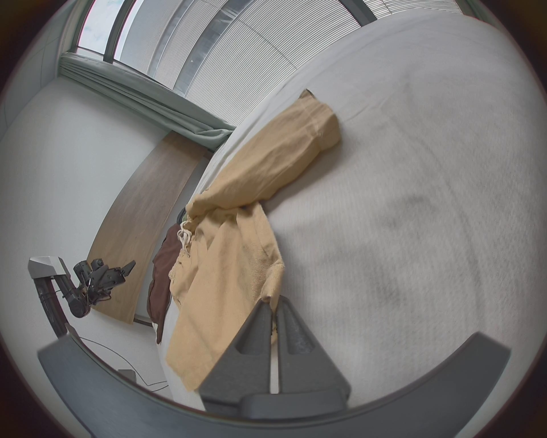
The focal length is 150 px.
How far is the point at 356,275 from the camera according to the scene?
7.0 centimetres

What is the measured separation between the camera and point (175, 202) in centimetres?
96.2

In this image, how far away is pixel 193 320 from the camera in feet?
0.470

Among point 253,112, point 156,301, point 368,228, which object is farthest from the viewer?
point 253,112

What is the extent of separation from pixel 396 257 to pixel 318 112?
0.176 meters

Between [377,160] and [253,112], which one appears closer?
[377,160]

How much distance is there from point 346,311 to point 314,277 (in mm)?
29

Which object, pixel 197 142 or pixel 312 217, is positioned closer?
pixel 312 217

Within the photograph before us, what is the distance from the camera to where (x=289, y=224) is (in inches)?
5.07

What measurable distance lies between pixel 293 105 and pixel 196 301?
0.344 metres

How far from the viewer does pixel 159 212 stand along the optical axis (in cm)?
86.4

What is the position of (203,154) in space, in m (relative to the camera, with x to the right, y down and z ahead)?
(-0.641, -0.602, 1.226)

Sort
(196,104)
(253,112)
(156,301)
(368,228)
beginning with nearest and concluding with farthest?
1. (368,228)
2. (156,301)
3. (253,112)
4. (196,104)

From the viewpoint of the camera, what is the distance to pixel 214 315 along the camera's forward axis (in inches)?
5.11

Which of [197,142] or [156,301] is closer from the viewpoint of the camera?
[156,301]

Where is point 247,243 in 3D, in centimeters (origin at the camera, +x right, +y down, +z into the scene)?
(-2.3, 2.2, 13.5)

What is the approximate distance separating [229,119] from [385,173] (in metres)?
1.350

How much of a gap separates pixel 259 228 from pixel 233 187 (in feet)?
0.238

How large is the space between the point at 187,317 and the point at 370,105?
0.315m

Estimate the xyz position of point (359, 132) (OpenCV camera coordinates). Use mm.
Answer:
(74, -75, 104)

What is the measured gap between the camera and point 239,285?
13.4cm

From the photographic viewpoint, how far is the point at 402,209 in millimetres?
63

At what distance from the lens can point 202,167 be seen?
1192 mm
